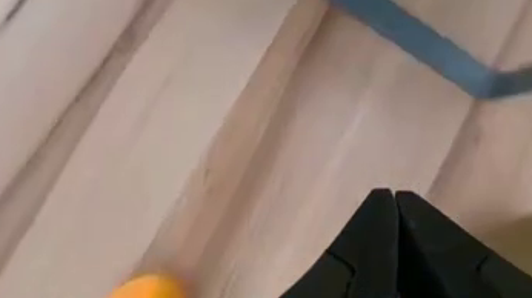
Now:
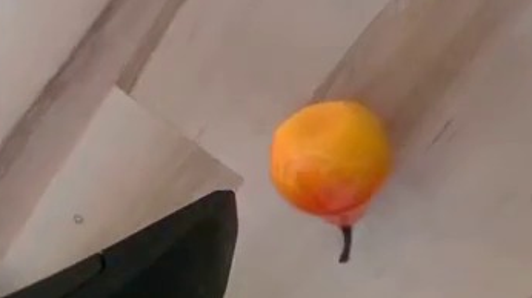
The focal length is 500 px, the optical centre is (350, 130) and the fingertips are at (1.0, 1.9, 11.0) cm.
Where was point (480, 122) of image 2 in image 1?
[251, 271]
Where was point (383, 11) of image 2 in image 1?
[172, 207]
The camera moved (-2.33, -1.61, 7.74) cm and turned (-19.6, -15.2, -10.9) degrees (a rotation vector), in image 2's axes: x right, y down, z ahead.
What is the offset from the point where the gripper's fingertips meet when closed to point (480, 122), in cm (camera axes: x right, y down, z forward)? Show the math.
Match in image 1: (251, 271)
Lens distortion: small
Corrected for the turn = (251, 271) rotated by (19.6, 15.2, 10.9) degrees = (379, 88)
Shift in x = 379 - 480 = -101 px
Pixels from centre = 379 - 350 = 29 px
Depth = (focal length · move right - pixels from centre · move ahead) / shift = (500 · (-2.33) - 29 · 7.74) / (-101) = (-1165 - 224.46) / (-101) = -1389.46 / (-101) = 13.8 cm
Right of the camera = (x - centre x) · depth / focal length = (480 - 350) · 13.8 / 500 = 3.6 cm
Down from the camera = (y - centre y) · depth / focal length = (122 - 130) · 13.8 / 500 = -0.2 cm
From the fingertips = (right, down, depth) - fingertips = (3.6, -0.2, 13.8) - (1.0, 1.9, 11.0) = (2.6, -2.1, 2.8) cm
Would closing now pinch that exact spot? no
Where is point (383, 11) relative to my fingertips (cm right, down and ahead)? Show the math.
Match in image 1: (172, 207)
Lens distortion: small
Corrected for the turn = (172, 207) rotated by (19.6, 15.2, 10.9) degrees = (316, 13)
Shift in x = 316 - 383 = -67 px
Pixels from centre = 316 - 350 = -34 px
Depth = (focal length · move right - pixels from centre · move ahead) / shift = (500 · (-2.33) - (-34) · 7.74) / (-67) = (-1165 - (-263.16)) / (-67) = -901.84 / (-67) = 13.5 cm
Right of the camera = (x - centre x) · depth / focal length = (383 - 350) · 13.5 / 500 = 0.9 cm
Down from the camera = (y - centre y) · depth / focal length = (11 - 130) · 13.5 / 500 = -3.2 cm
From the fingertips = (right, down, depth) - fingertips = (0.9, -3.2, 13.5) - (1.0, 1.9, 11.0) = (-0.1, -5.1, 2.5) cm
Would closing now pinch that exact spot? no
